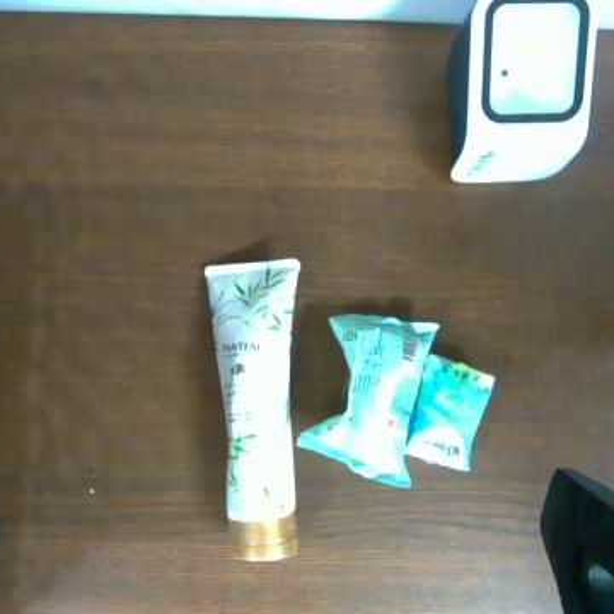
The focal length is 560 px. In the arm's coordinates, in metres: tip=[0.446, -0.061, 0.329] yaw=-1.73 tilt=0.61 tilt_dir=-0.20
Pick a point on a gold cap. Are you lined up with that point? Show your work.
Gold cap: at (263, 539)
Spot straight below the gripper: (262, 419)
Offset right in the picture ≈ 0.001 m
Offset up in the picture ≈ -0.082 m
Picture right, in the arm's axes = (cos(yaw), sin(yaw)) = (cos(-1.73), sin(-1.73)) = (-0.159, -0.987)
Picture up, in the arm's axes = (-sin(yaw), cos(yaw)) = (0.987, -0.159)
Move = offset right · picture right + offset up · picture up = 0.001 · (-0.159, -0.987) + (-0.082) · (0.987, -0.159) = (-0.081, 0.012) m
Goal = tip + move = (0.446, -0.061) + (-0.081, 0.012) = (0.365, -0.049) m
Length of the move = √((-0.081)² + 0.012²) = 0.082 m
Lined up (within 0.02 m)? 0.082 ≥ 0.02, so no
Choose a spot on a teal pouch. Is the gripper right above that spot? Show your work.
Teal pouch: at (359, 437)
Spot straight below the gripper: (262, 419)
Offset right in the picture ≈ 0.067 m
Offset up in the picture ≈ -0.013 m
Picture right, in the arm's axes = (cos(yaw), sin(yaw)) = (cos(-1.73), sin(-1.73)) = (-0.159, -0.987)
Picture up, in the arm's axes = (-sin(yaw), cos(yaw)) = (0.987, -0.159)
Move = offset right · picture right + offset up · picture up = 0.067 · (-0.159, -0.987) + (-0.013) · (0.987, -0.159) = (-0.023, -0.064) m
Goal = tip + move = (0.446, -0.061) + (-0.023, -0.064) = (0.423, -0.125) m
Length of the move = √((-0.023)² + (-0.064)²) = 0.068 m
Lined up (within 0.02 m)? 0.068 ≥ 0.02, so no
